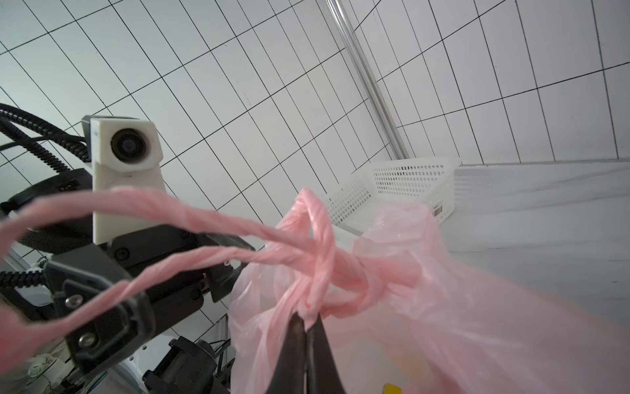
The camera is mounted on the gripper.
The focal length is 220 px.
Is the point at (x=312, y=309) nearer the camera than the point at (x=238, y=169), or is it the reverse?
the point at (x=312, y=309)
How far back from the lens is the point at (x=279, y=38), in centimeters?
~65.8 centimeters
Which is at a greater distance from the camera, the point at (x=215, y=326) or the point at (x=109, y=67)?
the point at (x=215, y=326)
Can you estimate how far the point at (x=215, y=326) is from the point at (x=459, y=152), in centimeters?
~84.5 centimeters
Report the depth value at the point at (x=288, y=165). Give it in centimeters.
~68.8 centimeters
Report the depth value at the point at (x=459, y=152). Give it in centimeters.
~62.8 centimeters
